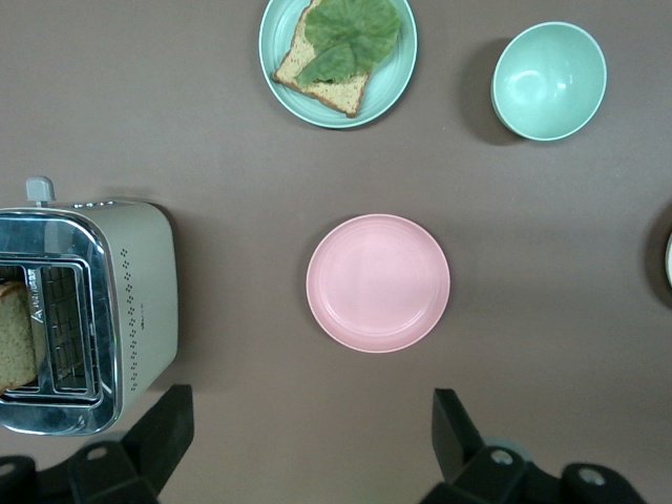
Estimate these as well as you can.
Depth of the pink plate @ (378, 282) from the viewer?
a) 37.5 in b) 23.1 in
b)
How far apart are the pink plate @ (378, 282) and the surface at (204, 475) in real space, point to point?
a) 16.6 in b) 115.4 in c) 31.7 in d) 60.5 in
a)
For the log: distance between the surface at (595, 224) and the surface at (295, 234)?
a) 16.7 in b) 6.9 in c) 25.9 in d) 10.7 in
a)
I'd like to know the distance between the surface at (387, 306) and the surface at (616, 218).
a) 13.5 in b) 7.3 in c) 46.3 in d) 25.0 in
a)
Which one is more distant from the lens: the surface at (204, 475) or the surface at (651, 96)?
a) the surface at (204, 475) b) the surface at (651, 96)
a)
